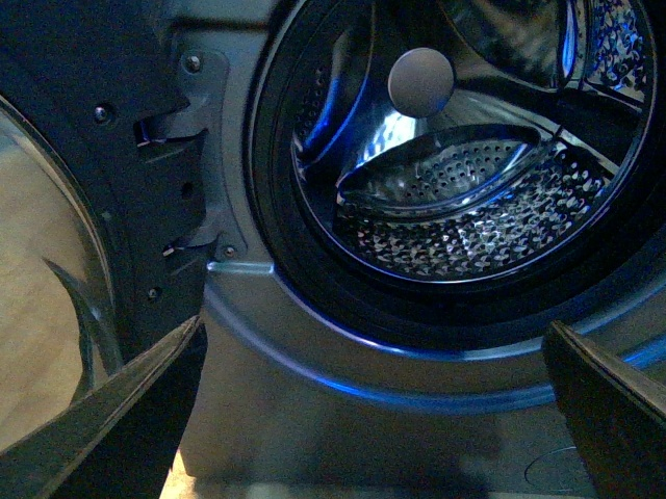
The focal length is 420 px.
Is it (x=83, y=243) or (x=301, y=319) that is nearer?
(x=83, y=243)

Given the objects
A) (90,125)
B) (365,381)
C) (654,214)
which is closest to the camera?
(90,125)

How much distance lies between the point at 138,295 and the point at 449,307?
30.7cm

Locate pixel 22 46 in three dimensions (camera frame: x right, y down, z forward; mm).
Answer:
(-131, -88, 174)

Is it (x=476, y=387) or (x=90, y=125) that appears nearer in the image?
(x=90, y=125)

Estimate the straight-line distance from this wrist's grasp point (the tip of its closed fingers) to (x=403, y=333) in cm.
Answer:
32.5

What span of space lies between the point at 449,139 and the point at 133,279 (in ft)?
2.069

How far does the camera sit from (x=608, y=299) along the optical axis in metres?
0.381

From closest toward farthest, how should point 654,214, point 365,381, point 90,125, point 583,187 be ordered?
point 90,125, point 654,214, point 365,381, point 583,187

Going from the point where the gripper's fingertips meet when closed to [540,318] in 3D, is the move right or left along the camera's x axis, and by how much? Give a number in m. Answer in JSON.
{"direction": "right", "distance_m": 0.193}

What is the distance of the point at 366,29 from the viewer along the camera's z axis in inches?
24.69

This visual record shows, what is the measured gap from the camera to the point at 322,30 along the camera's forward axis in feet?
0.872

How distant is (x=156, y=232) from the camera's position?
26.9 cm

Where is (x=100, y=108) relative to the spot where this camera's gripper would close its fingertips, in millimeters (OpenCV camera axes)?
(-130, -94, 110)

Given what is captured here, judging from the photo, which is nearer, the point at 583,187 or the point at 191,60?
the point at 191,60

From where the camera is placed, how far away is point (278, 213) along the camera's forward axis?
0.342m

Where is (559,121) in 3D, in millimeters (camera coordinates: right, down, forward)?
(389, -230, 706)

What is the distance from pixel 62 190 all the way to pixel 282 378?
29.5 centimetres

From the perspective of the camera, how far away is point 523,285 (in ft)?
1.435

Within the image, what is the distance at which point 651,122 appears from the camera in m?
0.343

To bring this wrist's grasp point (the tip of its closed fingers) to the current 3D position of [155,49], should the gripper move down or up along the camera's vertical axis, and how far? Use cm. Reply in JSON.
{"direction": "up", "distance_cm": 13.5}

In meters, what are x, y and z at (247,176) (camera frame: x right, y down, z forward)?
(-0.066, -0.061, 0.320)

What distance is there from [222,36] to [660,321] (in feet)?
1.448

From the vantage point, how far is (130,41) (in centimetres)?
21.8

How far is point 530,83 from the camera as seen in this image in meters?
0.678

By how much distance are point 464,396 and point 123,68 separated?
0.425 metres

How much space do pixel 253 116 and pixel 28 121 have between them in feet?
0.469
